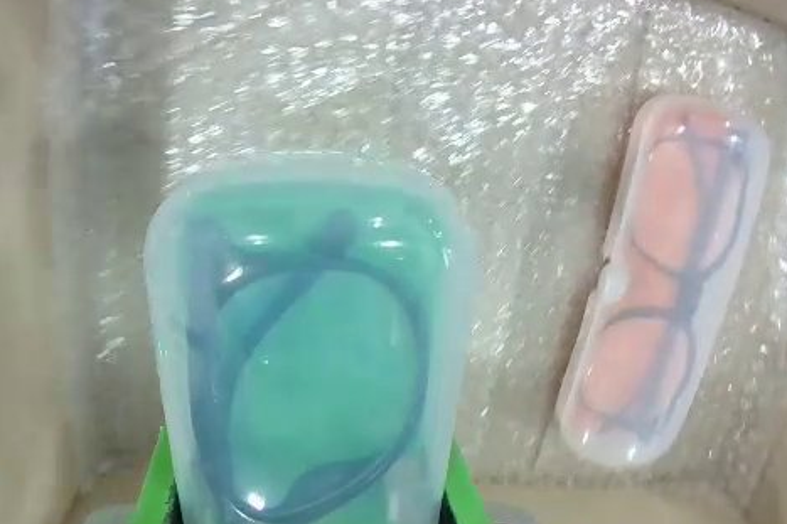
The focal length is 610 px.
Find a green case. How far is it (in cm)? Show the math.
Pixel: (299, 396)
Endpoints: (164, 415), (454, 415)
Apparent size = 454 − 164 = 290 px
Actual size ≈ 5.4 cm
Depth = focal length × actual size / apparent size = 610 × 5.4 / 290 = 11.4 cm
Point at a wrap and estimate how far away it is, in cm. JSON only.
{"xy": [366, 63], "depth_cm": 21.2}
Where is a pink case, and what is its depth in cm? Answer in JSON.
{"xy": [661, 280], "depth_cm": 22.7}
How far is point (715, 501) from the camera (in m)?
0.272
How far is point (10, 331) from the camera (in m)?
0.190
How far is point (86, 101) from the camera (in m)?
0.203
